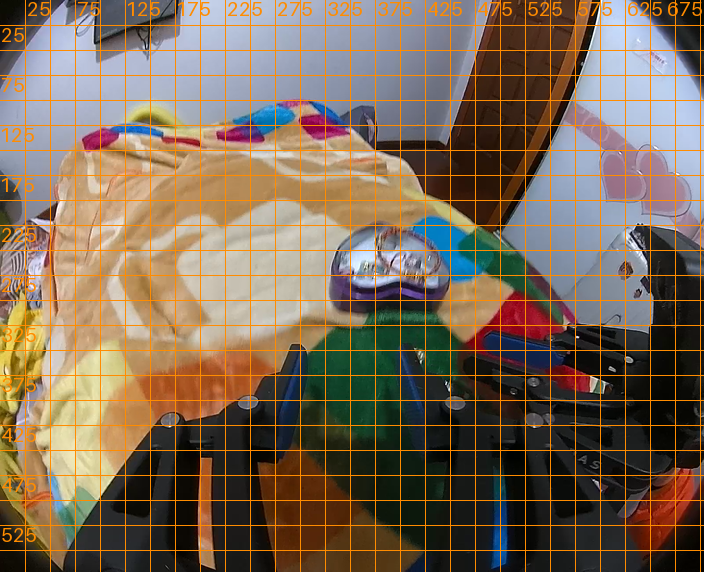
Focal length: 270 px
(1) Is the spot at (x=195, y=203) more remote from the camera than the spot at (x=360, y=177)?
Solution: No.
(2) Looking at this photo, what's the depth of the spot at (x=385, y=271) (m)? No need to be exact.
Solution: 0.24 metres.
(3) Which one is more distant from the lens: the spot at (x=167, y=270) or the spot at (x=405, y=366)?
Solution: The spot at (x=167, y=270).
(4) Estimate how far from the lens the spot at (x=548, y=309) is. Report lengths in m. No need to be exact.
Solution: 0.26 metres.
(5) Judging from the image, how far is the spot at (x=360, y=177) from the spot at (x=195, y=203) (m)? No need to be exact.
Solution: 0.24 metres.
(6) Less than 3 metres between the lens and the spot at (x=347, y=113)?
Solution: Yes.
